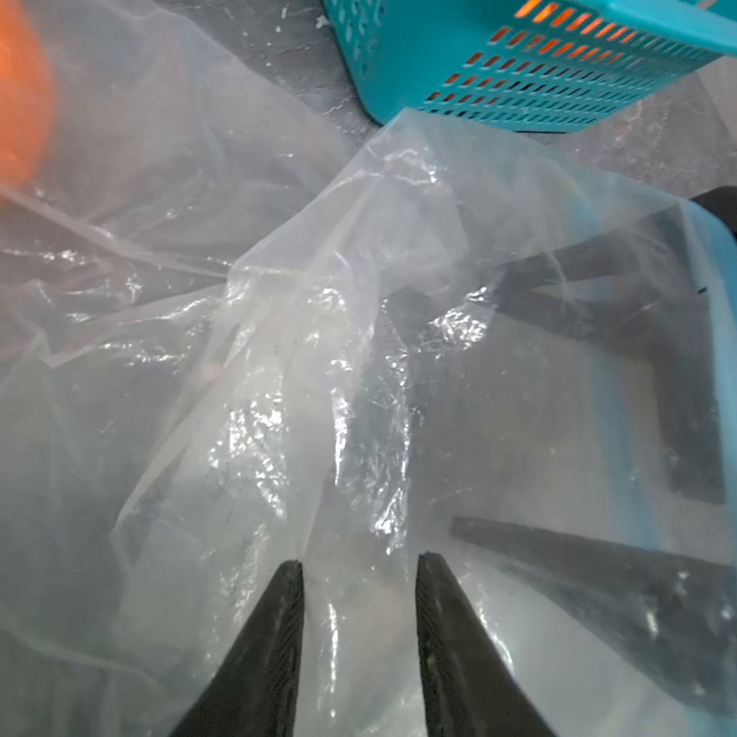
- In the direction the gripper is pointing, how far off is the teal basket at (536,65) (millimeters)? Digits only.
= 166
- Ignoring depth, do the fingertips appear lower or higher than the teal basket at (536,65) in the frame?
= lower
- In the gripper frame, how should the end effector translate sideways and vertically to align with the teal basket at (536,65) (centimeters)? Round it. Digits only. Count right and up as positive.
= [+8, +11]
